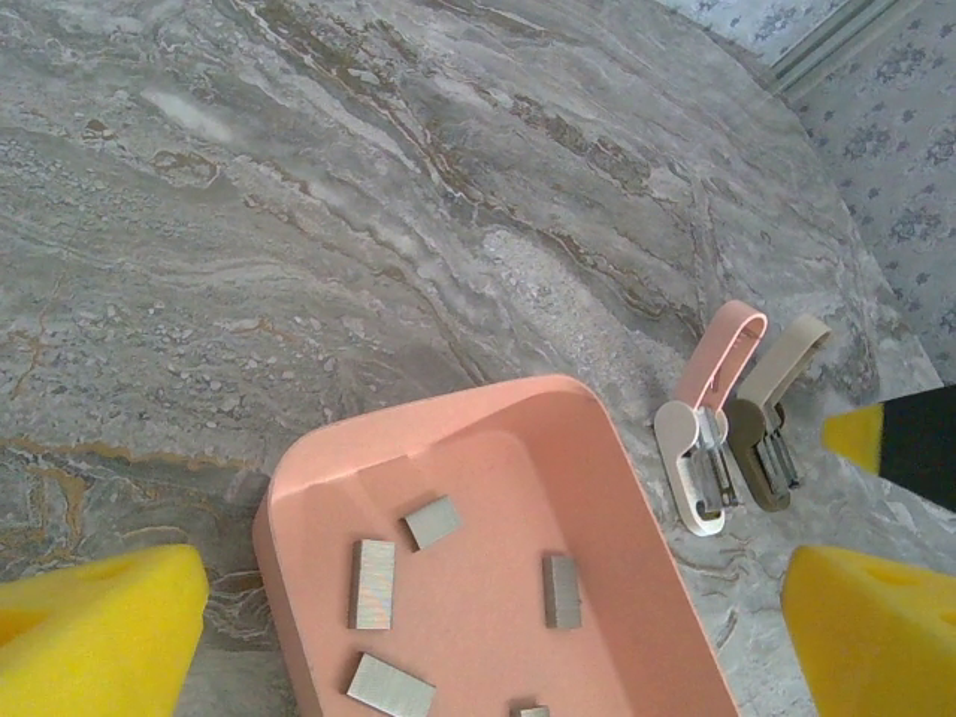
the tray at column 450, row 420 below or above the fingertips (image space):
Above
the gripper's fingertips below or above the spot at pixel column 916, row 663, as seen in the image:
Above
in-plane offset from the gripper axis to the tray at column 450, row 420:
Left 15 mm, then down 37 mm
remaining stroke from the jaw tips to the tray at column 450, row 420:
109 mm
